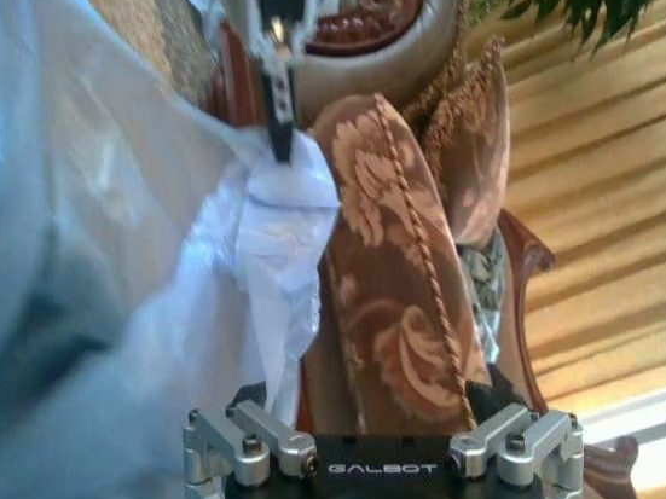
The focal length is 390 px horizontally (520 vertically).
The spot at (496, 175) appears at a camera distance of eight hundred ninety-five millimetres.
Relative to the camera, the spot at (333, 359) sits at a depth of six hundred eighty-five millimetres.
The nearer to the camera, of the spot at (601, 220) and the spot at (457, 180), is the spot at (457, 180).
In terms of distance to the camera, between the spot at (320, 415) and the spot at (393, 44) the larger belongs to the spot at (393, 44).
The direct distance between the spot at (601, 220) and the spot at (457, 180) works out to one thousand six hundred ten millimetres.
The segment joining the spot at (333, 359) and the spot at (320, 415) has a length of seventy-five millimetres.
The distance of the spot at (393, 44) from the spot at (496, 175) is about three hundred twenty-seven millimetres.
